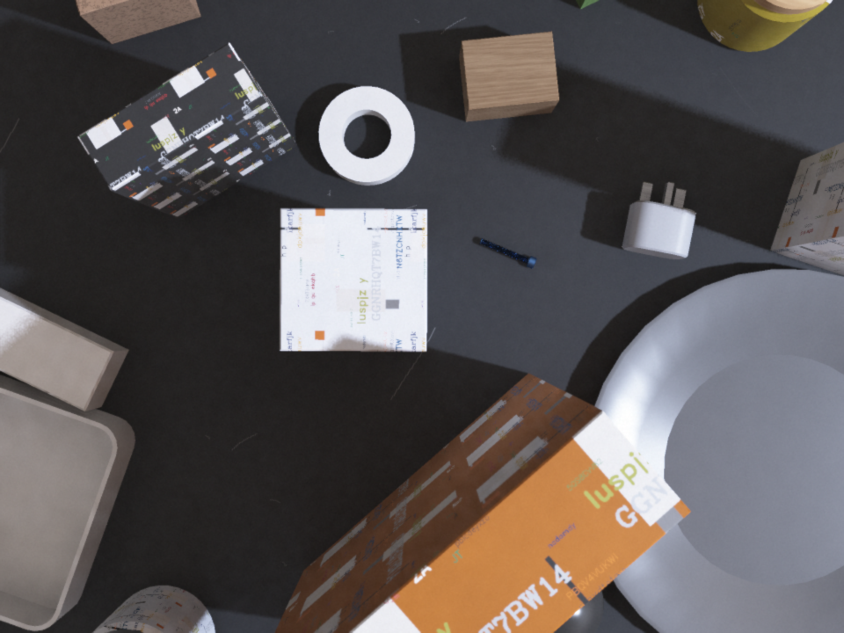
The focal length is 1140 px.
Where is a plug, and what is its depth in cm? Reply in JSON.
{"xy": [659, 224], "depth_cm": 71.7}
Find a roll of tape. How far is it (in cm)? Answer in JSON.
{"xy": [353, 109], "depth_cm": 73.6}
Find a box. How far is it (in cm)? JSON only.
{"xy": [495, 528], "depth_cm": 44.5}
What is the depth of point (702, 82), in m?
0.755
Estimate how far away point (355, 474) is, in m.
0.755
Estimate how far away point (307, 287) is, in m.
0.553
